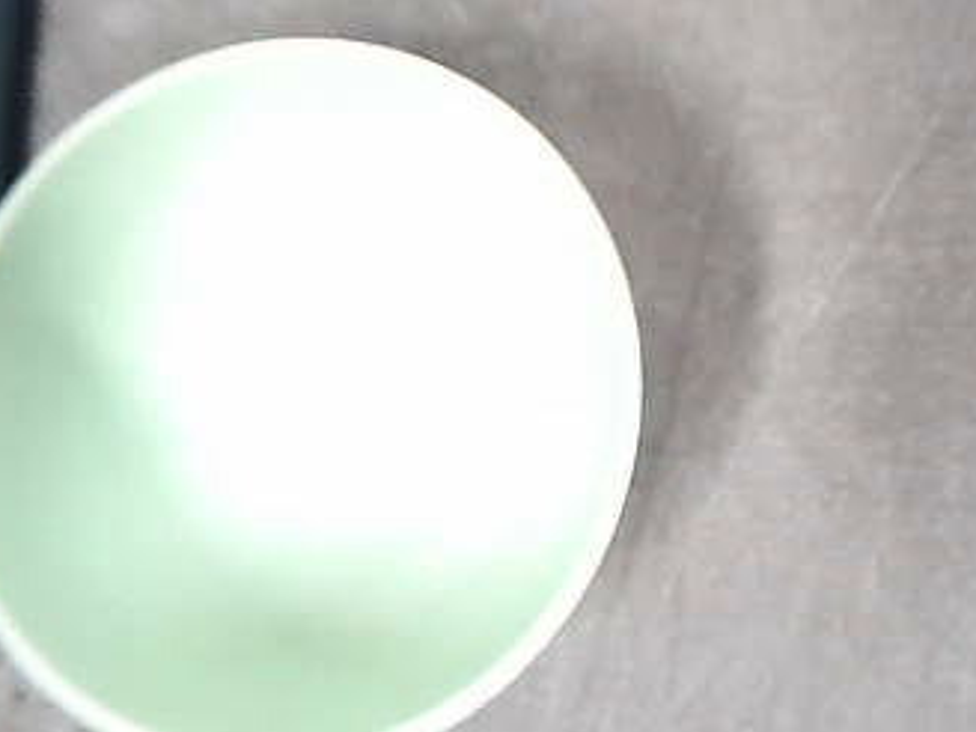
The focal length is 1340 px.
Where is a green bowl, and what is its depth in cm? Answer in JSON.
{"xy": [290, 391], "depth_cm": 30.8}
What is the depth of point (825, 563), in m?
0.28
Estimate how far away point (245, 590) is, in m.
0.30
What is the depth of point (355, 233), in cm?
30.3
